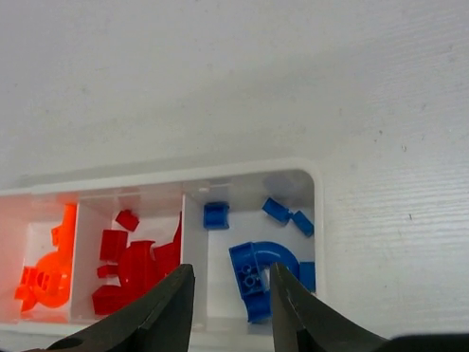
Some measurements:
[INFO] the blue arch seen at (261, 259) L/R: right
[INFO] gripper advance to level with the blue arch seen at (261, 259) (cm): 5.2
